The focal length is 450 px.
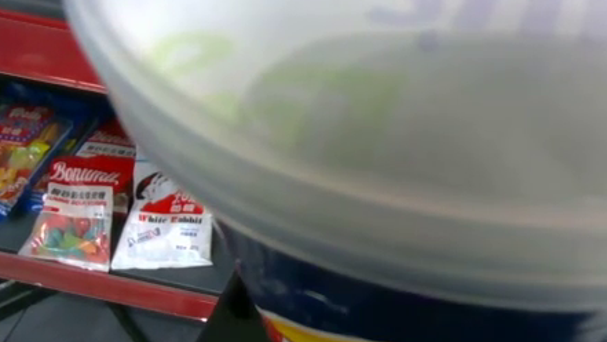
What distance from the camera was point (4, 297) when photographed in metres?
1.02

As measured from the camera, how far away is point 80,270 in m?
0.66

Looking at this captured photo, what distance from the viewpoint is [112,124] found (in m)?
0.80

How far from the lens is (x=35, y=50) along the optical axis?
0.31 metres

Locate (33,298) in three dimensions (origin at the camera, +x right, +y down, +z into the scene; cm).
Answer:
(-59.6, 28.6, 104.9)

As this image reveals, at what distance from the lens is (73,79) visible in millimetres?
317

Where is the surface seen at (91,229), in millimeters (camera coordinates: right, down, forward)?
(-300, 85, 672)

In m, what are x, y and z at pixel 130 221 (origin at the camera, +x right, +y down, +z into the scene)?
(-0.247, 0.074, 0.671)

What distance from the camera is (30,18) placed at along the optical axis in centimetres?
30.7

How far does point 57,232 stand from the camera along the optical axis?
0.68 m

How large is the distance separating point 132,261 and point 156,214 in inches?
2.83

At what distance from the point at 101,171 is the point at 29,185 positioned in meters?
0.11

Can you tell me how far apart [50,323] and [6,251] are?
0.44 metres

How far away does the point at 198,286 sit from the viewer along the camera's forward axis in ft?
2.09

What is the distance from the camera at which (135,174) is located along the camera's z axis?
0.70 m
